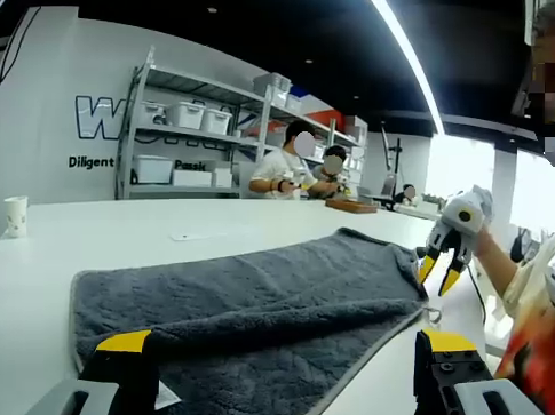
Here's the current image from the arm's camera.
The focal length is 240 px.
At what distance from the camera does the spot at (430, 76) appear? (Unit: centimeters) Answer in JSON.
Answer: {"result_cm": 300.4}
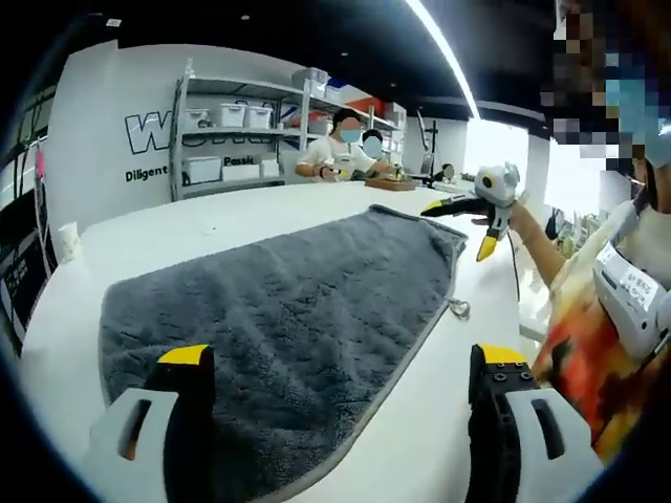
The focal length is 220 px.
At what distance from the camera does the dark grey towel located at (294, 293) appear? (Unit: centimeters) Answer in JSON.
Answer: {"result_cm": 25.6}
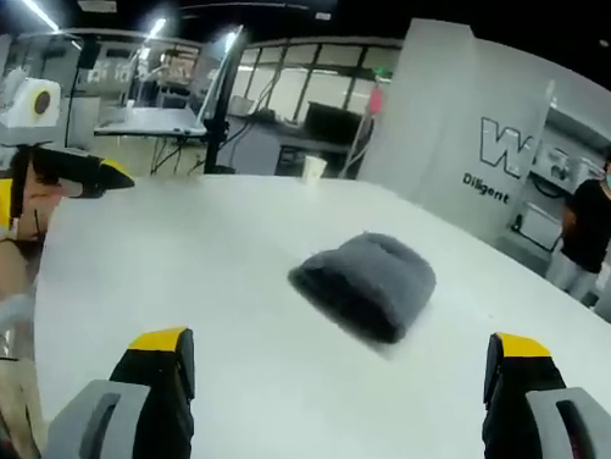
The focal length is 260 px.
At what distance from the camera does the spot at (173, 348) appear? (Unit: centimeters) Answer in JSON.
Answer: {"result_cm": 8.2}
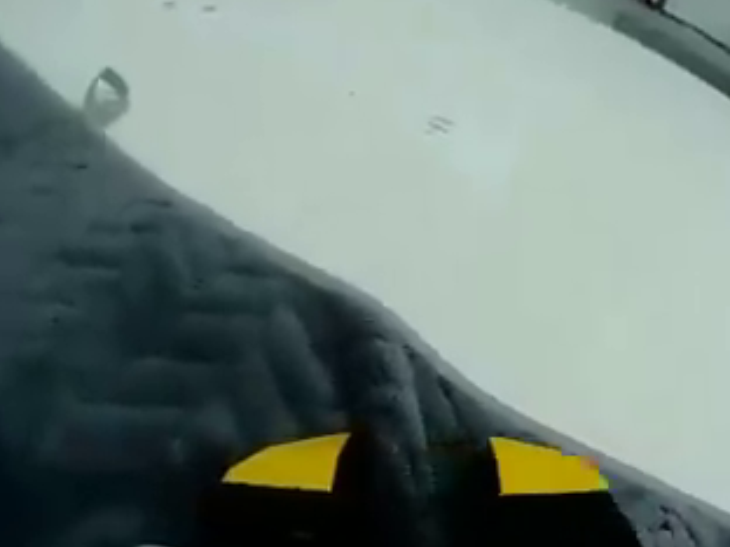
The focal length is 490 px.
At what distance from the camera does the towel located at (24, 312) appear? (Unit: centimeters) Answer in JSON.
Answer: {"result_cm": 12.7}
